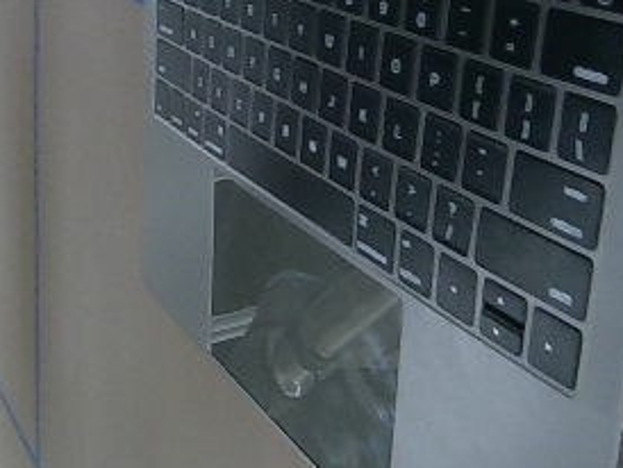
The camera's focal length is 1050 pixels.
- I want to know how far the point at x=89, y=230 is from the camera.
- 60.4 cm
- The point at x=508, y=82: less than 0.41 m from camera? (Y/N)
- Y
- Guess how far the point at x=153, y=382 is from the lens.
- 54.2 cm
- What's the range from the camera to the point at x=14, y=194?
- 75.0 cm
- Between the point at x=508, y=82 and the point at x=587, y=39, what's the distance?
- 2.9 cm
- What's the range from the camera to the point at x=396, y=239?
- 31.7 cm
